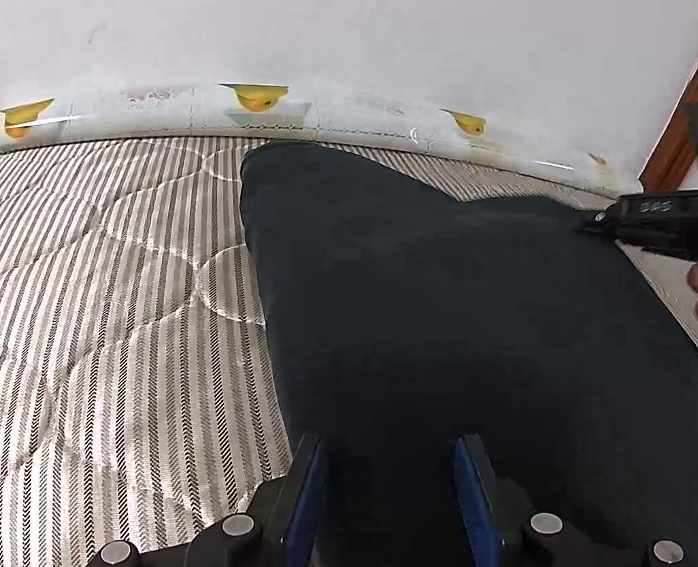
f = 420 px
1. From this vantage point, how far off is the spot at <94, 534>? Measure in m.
0.118 metres
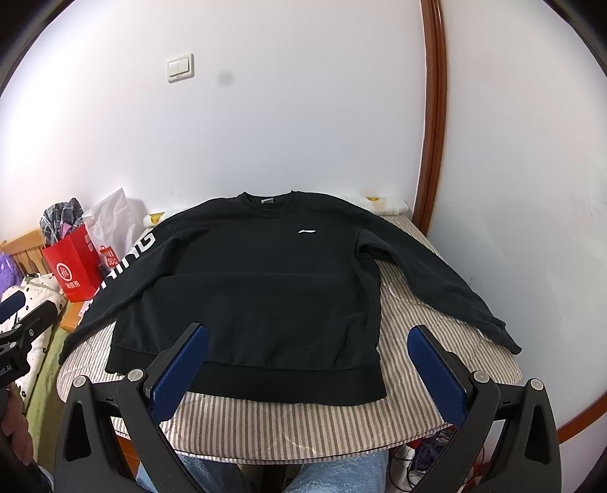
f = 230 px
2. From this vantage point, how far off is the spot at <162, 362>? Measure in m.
0.071 metres
